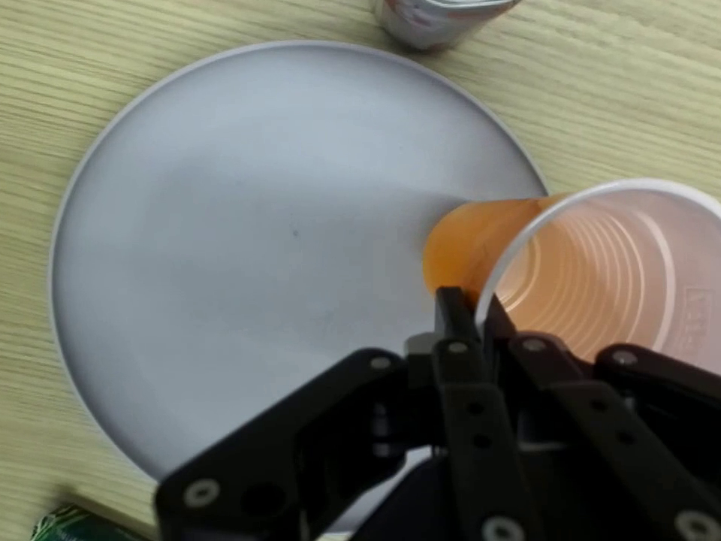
Tell me: the orange cup located at (617, 264) or the plate located at (241, 264), which is nearer the camera?
a: the orange cup
b: the plate
a: the orange cup
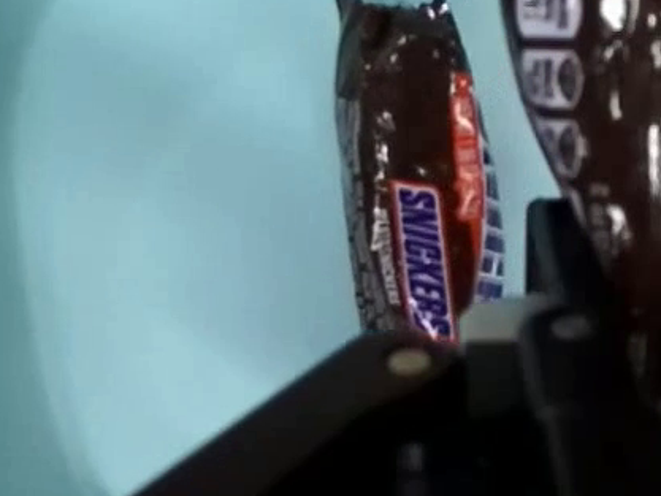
Tell me: point (198, 371) or the brown packet located at (625, 38), which is nearer the camera?
a: point (198, 371)
b: the brown packet located at (625, 38)
b: the brown packet located at (625, 38)
